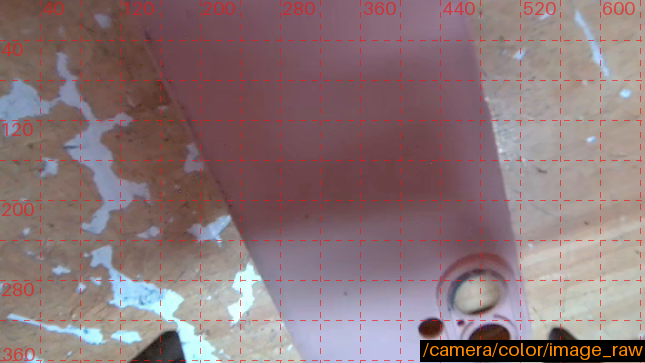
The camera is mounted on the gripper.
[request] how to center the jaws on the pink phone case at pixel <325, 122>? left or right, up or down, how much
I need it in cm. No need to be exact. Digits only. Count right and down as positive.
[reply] -1, -5
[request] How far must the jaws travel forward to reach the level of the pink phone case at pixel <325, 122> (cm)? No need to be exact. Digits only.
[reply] 2
